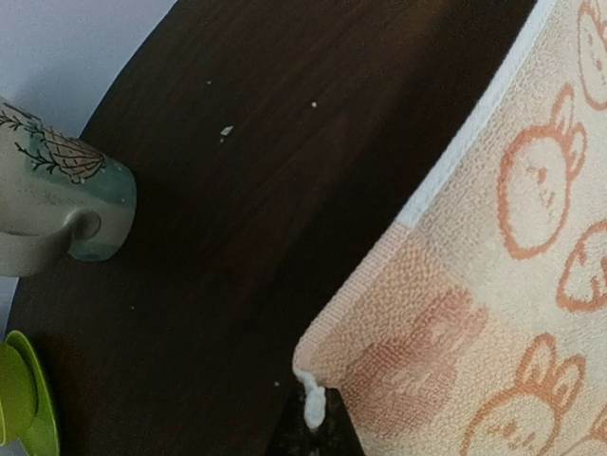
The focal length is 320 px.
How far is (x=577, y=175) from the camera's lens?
0.115 metres

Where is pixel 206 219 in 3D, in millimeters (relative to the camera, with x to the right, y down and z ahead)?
(-59, -10, 172)

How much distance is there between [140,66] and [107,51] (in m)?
0.043

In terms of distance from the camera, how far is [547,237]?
0.373ft

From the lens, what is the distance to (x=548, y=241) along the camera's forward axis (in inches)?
4.47

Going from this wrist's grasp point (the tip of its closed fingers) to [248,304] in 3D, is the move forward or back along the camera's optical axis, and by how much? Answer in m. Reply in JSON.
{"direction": "forward", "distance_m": 0.062}

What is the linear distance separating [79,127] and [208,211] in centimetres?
20.3

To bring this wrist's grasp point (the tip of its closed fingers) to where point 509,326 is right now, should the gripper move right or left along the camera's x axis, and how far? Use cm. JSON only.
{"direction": "right", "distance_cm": 8.0}

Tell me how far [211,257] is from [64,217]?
0.088 metres

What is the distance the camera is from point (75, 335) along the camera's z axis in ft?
0.665

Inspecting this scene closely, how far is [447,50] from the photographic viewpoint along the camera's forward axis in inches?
5.57

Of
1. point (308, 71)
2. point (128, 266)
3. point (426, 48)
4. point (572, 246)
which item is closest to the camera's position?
point (572, 246)

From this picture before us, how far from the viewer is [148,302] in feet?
0.583

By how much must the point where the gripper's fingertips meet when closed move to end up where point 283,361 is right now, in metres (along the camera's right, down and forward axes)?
(-0.015, 0.006, 0.051)

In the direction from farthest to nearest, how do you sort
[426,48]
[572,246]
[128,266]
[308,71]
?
1. [128,266]
2. [308,71]
3. [426,48]
4. [572,246]

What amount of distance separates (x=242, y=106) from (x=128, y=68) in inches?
6.41

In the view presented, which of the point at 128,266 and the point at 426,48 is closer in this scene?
the point at 426,48

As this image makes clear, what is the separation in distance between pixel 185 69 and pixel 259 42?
0.063 m

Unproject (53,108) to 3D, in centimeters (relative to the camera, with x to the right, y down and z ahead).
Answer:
(-23.7, -11.8, 21.0)

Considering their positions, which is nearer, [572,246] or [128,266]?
[572,246]

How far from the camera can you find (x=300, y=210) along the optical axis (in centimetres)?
15.4

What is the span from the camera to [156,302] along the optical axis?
0.577 feet

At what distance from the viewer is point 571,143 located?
11.6cm

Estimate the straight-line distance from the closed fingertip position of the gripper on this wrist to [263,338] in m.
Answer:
0.062

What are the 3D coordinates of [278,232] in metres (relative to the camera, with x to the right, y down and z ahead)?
(-0.016, -0.003, 0.156)
